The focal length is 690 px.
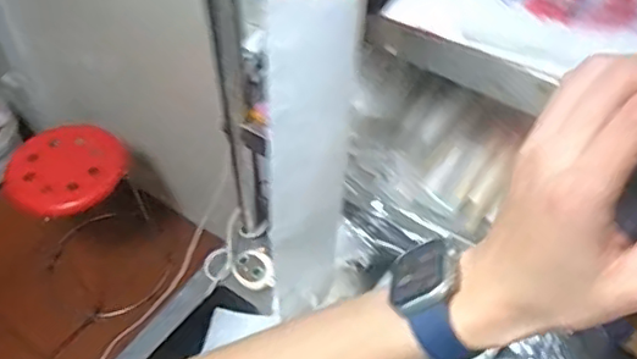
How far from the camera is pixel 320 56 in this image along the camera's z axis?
61.7cm

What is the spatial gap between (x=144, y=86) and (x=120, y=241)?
1.592 feet

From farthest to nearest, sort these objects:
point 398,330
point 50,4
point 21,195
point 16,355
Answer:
1. point 50,4
2. point 16,355
3. point 21,195
4. point 398,330

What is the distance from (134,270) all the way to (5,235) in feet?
1.340

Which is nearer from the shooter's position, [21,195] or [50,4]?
[21,195]

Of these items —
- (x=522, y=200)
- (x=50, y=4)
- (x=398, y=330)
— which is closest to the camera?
(x=522, y=200)

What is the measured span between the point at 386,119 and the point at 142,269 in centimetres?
128.6

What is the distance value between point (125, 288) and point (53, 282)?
0.200 metres

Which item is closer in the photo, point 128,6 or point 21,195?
point 21,195

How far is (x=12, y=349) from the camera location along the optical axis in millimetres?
1837

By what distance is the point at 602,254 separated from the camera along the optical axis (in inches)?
11.20

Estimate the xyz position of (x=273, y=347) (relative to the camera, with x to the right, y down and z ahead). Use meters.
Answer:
(-0.025, 0.095, 0.388)

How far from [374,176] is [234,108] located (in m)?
0.208

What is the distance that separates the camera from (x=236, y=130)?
90.2 centimetres

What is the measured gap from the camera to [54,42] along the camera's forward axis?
213.1cm

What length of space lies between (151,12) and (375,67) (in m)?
1.372

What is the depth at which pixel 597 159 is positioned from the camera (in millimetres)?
270

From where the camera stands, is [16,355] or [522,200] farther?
[16,355]

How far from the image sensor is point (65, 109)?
2156 mm

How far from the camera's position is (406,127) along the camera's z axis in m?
0.791

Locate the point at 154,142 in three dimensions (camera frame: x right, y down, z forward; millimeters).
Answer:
(-501, -112, 2150)

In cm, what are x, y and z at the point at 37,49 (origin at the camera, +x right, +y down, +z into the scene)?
(-84.5, -38.9, 214.0)

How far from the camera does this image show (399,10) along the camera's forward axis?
610 millimetres
